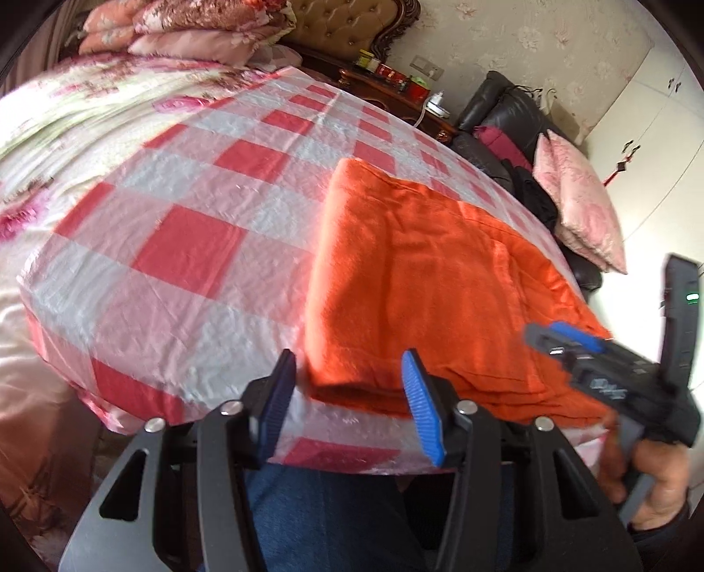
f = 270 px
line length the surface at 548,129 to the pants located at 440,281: 133.9 centimeters
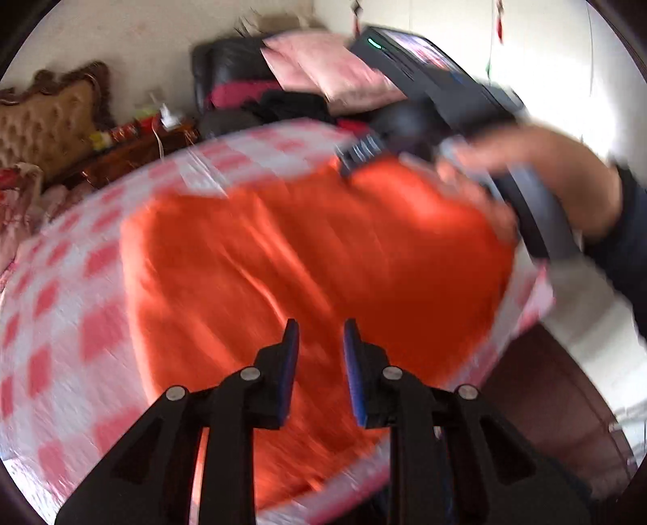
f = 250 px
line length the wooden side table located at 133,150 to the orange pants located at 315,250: 106.7 centimeters
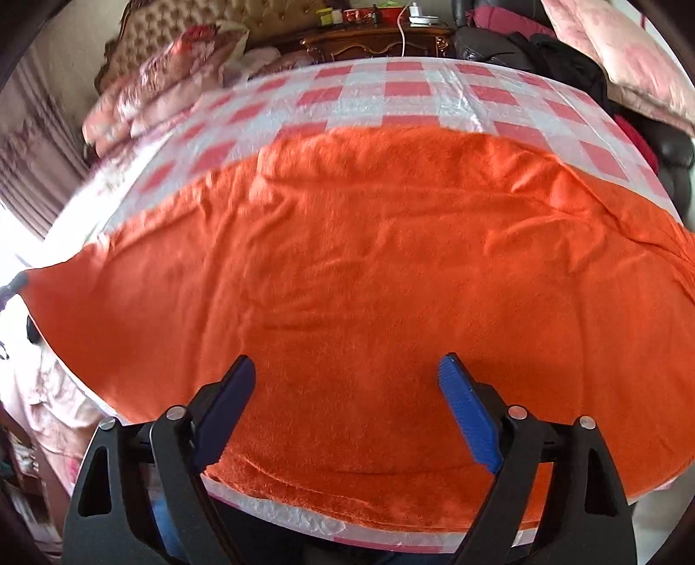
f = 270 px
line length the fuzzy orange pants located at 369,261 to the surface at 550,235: 11.4 centimeters
